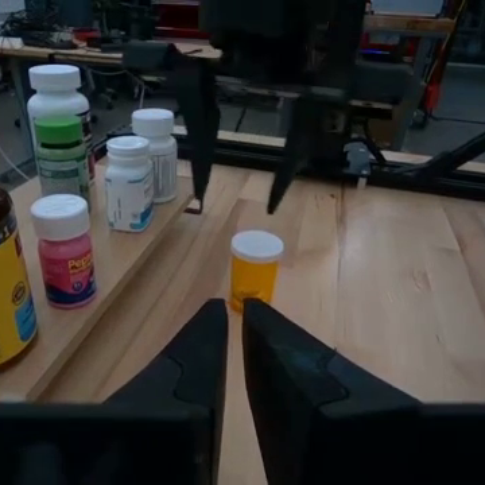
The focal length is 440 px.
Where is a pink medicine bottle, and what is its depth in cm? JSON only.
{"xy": [58, 210], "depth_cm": 29.3}
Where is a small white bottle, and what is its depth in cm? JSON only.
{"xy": [131, 167], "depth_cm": 39.8}
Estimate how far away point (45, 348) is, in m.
0.293
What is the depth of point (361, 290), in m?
0.440
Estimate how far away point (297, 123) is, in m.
0.267
